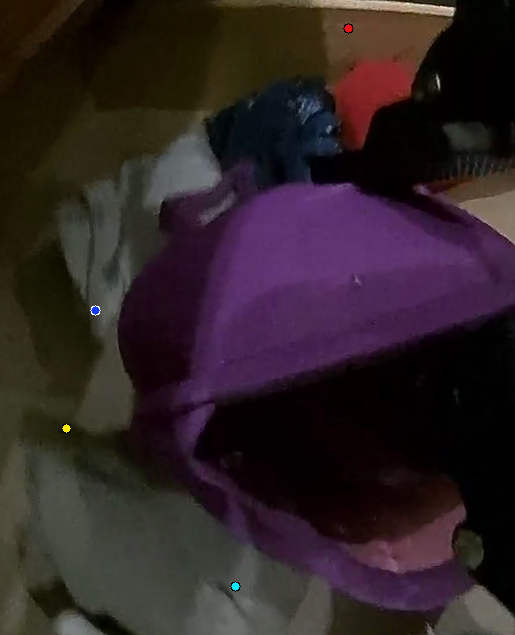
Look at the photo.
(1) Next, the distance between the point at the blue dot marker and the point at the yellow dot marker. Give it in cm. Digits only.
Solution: 4.7
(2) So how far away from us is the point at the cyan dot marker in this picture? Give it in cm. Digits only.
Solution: 14.0
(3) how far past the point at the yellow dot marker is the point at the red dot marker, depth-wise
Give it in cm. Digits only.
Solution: 7.6
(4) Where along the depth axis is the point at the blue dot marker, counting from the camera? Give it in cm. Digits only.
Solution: 19.1
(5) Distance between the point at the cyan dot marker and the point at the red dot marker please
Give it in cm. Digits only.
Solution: 25.8
